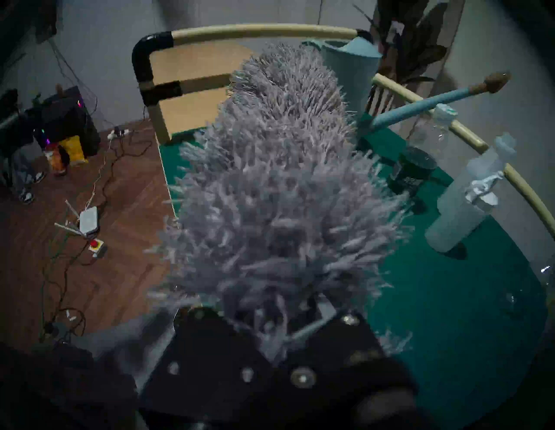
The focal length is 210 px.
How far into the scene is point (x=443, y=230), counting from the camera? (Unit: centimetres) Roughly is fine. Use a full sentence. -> In camera coordinates, point (x=443, y=230) has a depth of 31 centimeters.
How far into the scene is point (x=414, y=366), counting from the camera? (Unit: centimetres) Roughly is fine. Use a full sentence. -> In camera coordinates, point (x=414, y=366) has a depth of 22 centimeters.
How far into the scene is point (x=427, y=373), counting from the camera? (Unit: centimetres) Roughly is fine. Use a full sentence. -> In camera coordinates, point (x=427, y=373) has a depth of 21 centimeters.
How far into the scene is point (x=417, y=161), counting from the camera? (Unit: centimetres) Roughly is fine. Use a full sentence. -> In camera coordinates, point (x=417, y=161) has a depth of 31 centimeters.
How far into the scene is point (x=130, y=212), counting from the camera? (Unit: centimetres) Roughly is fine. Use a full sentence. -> In camera coordinates, point (x=130, y=212) has a depth of 126 centimeters.
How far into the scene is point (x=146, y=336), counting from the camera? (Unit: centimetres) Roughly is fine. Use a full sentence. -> In camera coordinates, point (x=146, y=336) has a depth of 77 centimeters.
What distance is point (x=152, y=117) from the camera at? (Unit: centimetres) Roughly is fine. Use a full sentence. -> Point (x=152, y=117) sits 41 centimeters from the camera.
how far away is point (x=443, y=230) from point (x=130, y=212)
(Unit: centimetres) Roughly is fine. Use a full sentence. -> The actual distance between point (x=130, y=212) and point (x=443, y=230) is close to 152 centimeters.
